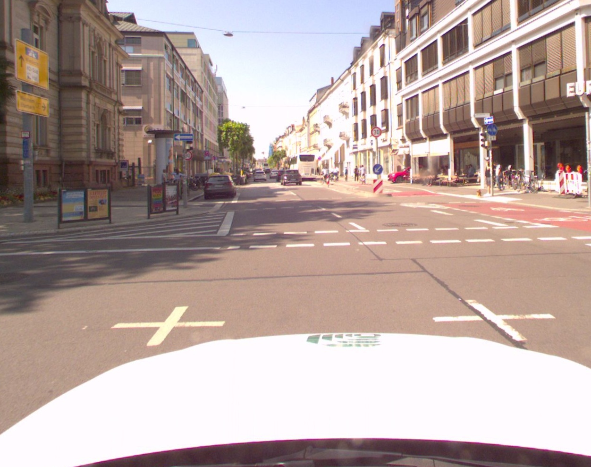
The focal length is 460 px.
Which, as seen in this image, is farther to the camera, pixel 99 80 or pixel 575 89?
pixel 99 80

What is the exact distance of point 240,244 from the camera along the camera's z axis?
9.26 meters

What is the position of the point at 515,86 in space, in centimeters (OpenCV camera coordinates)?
(1119, -728, 2137)

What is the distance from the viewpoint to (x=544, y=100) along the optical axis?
19.3m

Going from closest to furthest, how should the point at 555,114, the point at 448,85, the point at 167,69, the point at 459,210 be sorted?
the point at 459,210 < the point at 555,114 < the point at 448,85 < the point at 167,69

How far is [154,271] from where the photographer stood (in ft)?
22.9

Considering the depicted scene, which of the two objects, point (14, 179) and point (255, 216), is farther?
point (14, 179)

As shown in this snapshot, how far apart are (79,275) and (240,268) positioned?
2191mm

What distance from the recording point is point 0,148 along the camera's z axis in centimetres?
2277

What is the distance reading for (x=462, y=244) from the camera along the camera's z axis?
8265 millimetres

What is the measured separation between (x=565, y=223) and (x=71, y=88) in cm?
2794

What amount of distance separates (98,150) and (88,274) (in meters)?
26.6

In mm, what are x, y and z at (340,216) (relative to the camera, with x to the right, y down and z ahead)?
(1416, -537, 13917)

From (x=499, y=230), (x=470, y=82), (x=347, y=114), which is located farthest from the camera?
(x=347, y=114)

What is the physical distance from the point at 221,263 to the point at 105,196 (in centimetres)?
854

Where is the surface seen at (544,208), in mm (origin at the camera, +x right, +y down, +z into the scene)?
(8591, -807, 15082)

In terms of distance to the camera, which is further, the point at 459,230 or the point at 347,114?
the point at 347,114

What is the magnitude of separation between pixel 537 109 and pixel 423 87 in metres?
14.6

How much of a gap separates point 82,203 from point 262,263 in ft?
29.0

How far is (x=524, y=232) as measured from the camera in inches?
372

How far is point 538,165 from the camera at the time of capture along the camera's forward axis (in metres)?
26.4

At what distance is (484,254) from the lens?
23.8 feet

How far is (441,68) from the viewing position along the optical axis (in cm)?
2983
